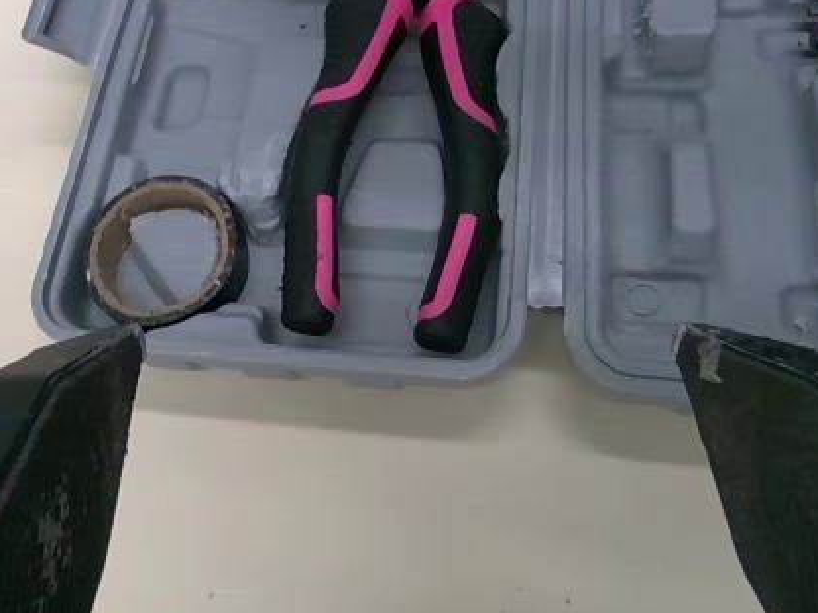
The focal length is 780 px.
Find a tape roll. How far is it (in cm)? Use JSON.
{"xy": [170, 193], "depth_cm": 20.4}
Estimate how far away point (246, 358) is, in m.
0.175
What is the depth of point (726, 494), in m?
0.089
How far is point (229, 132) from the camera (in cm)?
21.6
